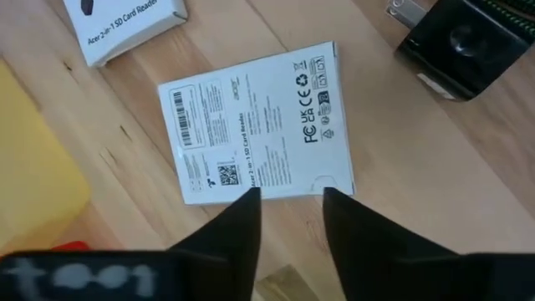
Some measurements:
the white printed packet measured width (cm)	8.1
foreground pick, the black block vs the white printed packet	black block
